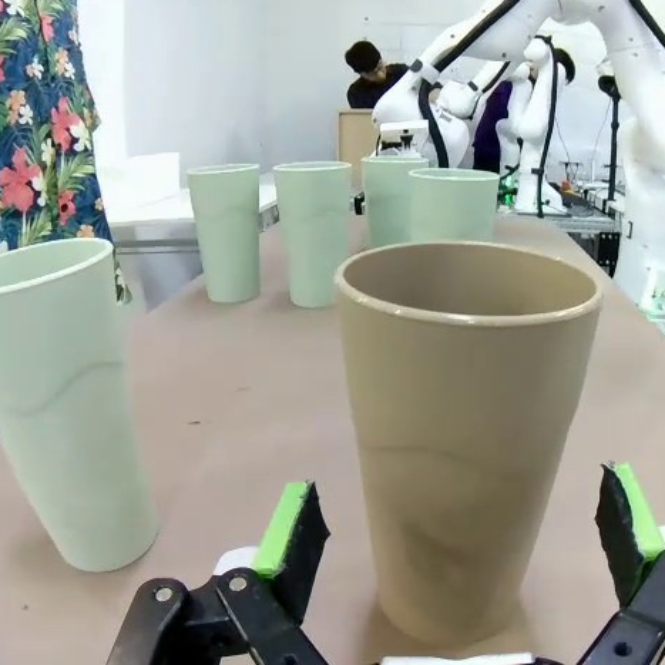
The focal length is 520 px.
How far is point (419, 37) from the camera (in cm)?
340.9
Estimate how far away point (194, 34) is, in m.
2.12
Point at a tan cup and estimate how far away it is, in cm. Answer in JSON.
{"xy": [466, 422], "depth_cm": 14.2}
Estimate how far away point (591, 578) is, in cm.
23.4
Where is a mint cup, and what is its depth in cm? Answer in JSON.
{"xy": [49, 407], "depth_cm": 17.7}
